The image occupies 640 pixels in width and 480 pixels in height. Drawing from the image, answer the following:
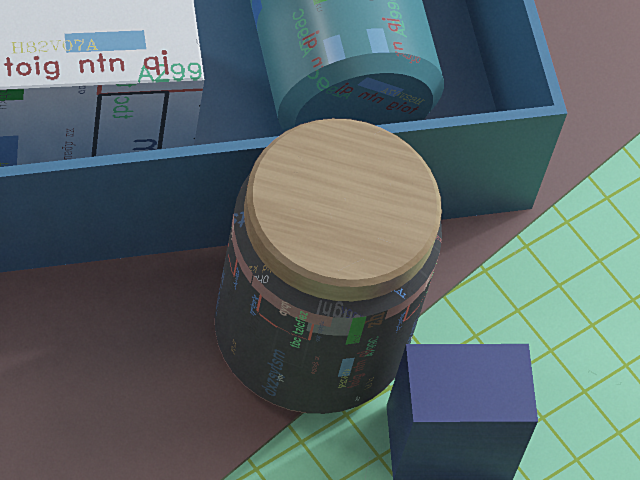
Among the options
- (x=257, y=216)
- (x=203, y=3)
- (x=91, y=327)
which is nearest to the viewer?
(x=257, y=216)

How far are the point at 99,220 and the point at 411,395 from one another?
0.482 ft

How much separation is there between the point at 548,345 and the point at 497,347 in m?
0.069

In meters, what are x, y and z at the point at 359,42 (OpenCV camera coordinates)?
(0.016, -0.080, 1.106)

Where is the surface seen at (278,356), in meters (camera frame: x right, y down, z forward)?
(-0.016, 0.045, 1.061)

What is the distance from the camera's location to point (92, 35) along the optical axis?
3.559 feet

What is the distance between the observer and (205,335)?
1112 millimetres

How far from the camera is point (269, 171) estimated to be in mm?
1030

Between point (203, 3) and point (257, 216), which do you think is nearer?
point (257, 216)

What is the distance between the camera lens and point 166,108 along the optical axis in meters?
1.096

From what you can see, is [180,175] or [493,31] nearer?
[180,175]

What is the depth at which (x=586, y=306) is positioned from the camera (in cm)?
114.5

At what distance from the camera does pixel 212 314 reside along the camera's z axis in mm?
1118

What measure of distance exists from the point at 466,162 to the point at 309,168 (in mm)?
105

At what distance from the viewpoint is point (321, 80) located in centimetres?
110.7

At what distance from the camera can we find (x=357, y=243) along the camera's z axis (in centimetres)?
101.9

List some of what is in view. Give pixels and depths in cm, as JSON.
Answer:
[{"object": "block", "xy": [461, 411], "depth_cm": 105.2}]

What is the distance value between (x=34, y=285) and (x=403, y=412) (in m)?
0.163
